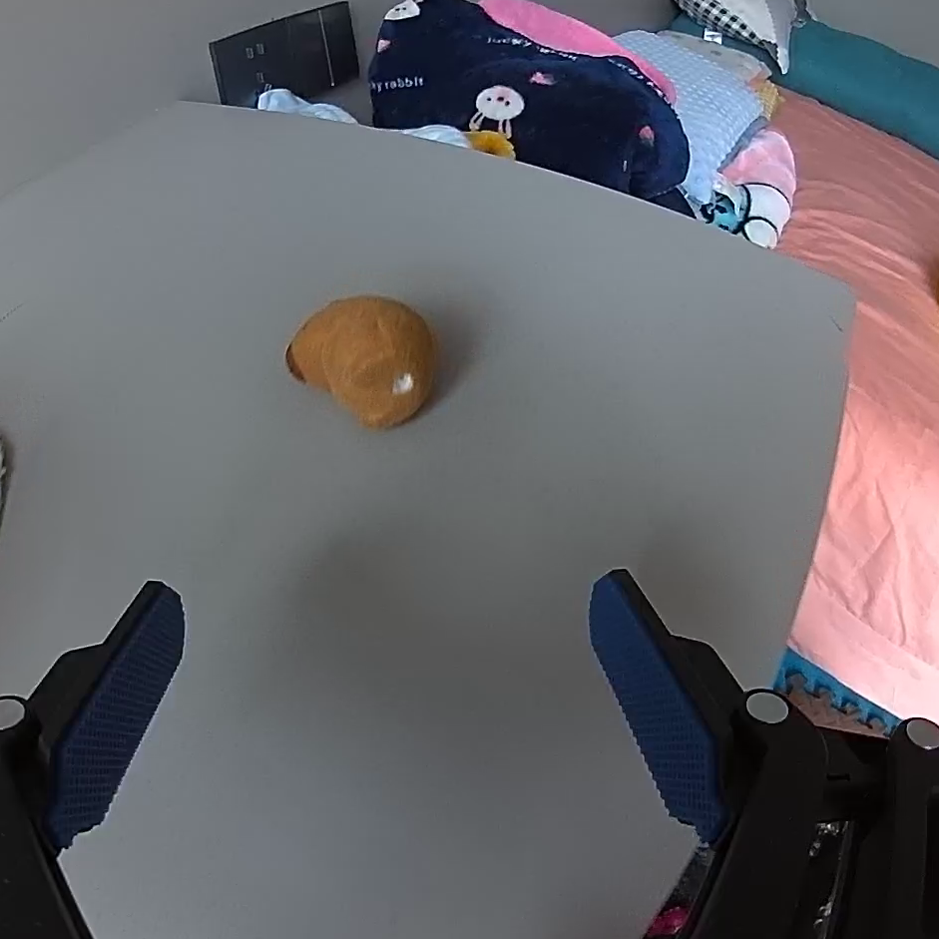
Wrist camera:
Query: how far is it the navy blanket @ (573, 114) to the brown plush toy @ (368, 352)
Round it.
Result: 37 cm
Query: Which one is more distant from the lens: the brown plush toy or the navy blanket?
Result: the navy blanket
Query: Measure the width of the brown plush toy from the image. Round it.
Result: 4 cm
